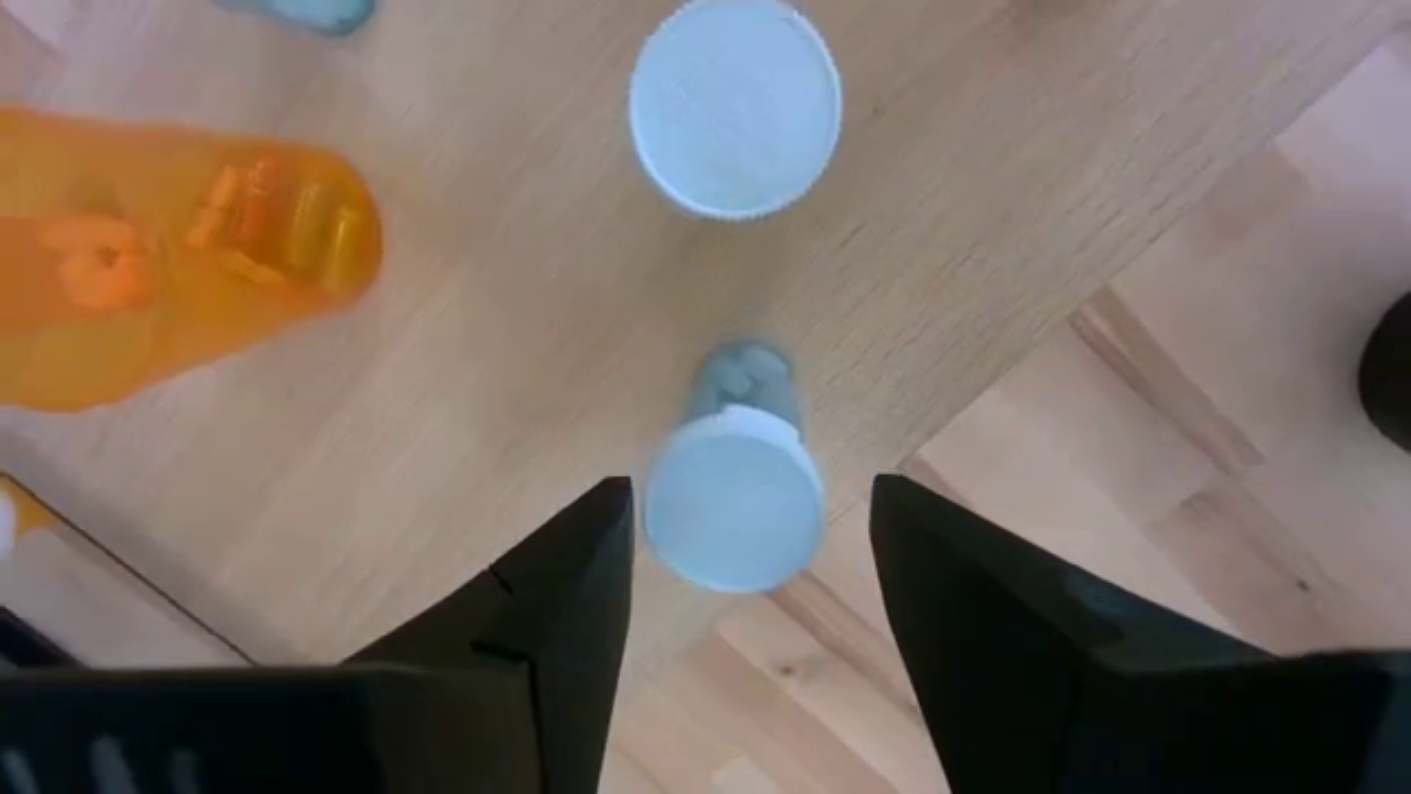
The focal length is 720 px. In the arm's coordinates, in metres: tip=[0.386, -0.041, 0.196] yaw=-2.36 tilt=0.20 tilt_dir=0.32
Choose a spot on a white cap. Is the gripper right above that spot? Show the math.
White cap: at (739, 497)
Going straight down, the gripper lands at: (770, 513)
Gap right in the image ≈ -0.005 m
Gap up in the image ≈ 0.004 m
Image right, in the arm's axes = (cos(yaw), sin(yaw)) = (cos(-2.36), sin(-2.36)) = (-0.710, -0.704)
Image up, in the arm's axes = (-sin(yaw), cos(yaw)) = (0.704, -0.710)
Move = gap right × image right + gap up × image up = -0.005 × (-0.710, -0.704) + 0.004 × (0.704, -0.710) = (0.006, 0.001) m
Goal = tip + move = (0.386, -0.041) + (0.006, 0.001) = (0.392, -0.040) m
Length of the move = √(0.006² + 0.001²) = 0.006 m
Lined up (within 0.02 m)? 0.006 < 0.02, so yes
